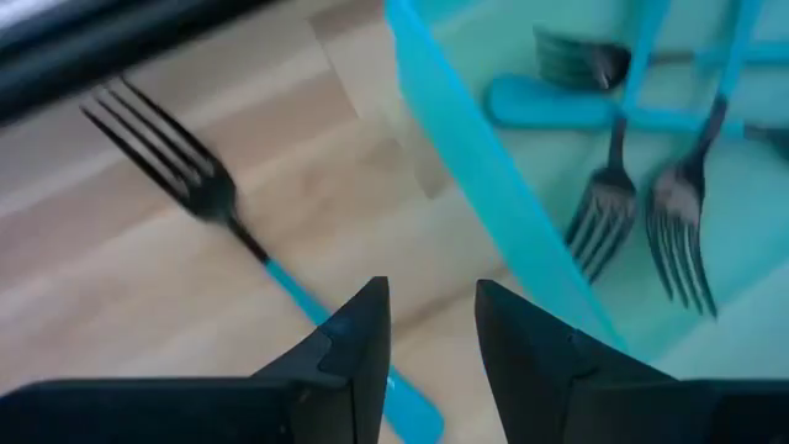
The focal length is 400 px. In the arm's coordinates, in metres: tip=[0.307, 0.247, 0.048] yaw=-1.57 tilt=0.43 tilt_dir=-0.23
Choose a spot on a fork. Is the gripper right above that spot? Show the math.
Fork: pixel (176, 160)
Spot straight below the gripper: (411, 282)
Offset right in the image: about -0.089 m
Offset up in the image: about 0.046 m
Image right, in the arm's axes = (cos(yaw), sin(yaw)) = (cos(-1.57), sin(-1.57)) = (0.001, -1.000)
Image up, in the arm's axes = (-sin(yaw), cos(yaw)) = (1.000, 0.001)
Move = offset right * image right + offset up * image up = -0.089 * (0.001, -1.000) + 0.046 * (1.000, 0.001) = (0.046, 0.089) m
Goal = tip + move = (0.307, 0.247) + (0.046, 0.089) = (0.353, 0.336) m
Length of the move = sqrt(0.046^2 + 0.089^2) = 0.100 m
Lined up (within 0.02 m)? 0.100 >= 0.02, so no
